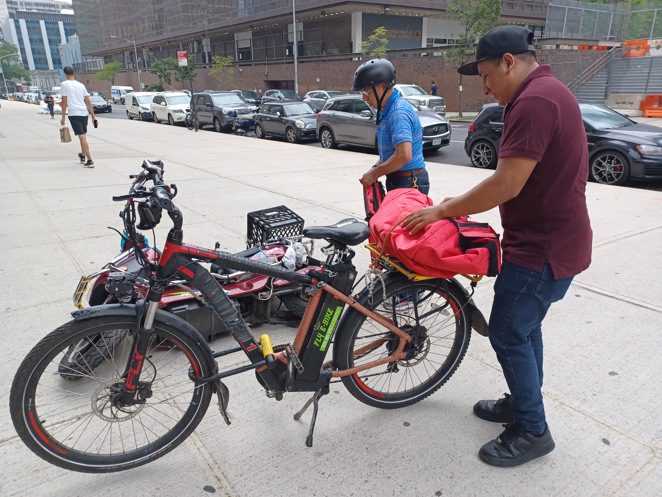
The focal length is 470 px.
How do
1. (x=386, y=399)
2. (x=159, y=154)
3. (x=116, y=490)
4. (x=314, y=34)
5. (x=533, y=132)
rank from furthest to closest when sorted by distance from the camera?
(x=314, y=34)
(x=159, y=154)
(x=386, y=399)
(x=116, y=490)
(x=533, y=132)

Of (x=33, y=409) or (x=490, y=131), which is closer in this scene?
(x=33, y=409)

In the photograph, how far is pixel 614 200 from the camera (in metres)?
7.25

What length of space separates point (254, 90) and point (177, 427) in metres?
50.7

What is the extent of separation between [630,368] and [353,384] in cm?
189

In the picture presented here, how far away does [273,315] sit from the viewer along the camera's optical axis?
3.72 meters

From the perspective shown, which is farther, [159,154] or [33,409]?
[159,154]

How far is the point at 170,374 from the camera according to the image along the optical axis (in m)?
2.55

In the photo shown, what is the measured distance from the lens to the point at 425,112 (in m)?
13.6

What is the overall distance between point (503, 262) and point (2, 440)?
272cm

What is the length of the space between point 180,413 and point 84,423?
499 mm

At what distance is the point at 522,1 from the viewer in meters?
43.7

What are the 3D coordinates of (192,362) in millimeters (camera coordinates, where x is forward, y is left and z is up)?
(2268, 663, -547)

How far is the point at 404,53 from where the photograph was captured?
3678 cm

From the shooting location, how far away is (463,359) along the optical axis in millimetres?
3195

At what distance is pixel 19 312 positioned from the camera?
12.1 ft

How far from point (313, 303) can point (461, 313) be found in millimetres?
869

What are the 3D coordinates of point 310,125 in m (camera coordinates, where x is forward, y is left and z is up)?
(15.83, 0.70, 4.12)

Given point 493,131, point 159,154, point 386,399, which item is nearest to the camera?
point 386,399

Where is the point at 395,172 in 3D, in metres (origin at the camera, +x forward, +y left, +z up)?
(3.80, -0.52, 0.61)

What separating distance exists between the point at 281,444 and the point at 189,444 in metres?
0.48

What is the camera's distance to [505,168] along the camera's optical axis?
1.93m
